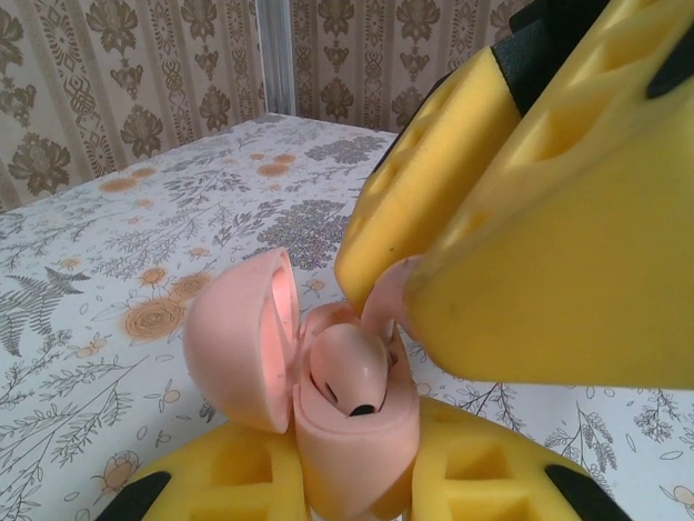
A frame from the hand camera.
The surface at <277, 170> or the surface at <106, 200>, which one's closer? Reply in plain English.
I'd say the surface at <106, 200>.
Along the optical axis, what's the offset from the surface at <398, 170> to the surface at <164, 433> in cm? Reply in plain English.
The gap is 13.4cm.
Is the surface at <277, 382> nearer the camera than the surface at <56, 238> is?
Yes
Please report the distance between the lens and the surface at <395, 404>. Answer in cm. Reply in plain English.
Maybe 6.5cm.
